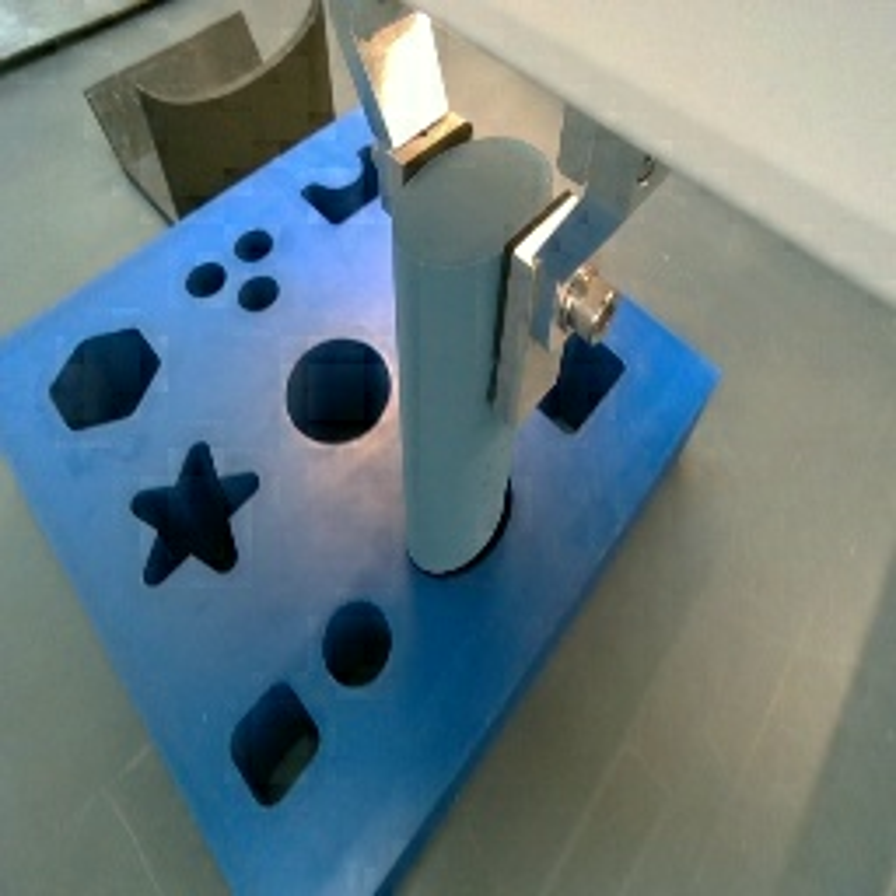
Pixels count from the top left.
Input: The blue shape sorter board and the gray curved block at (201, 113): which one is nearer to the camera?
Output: The blue shape sorter board.
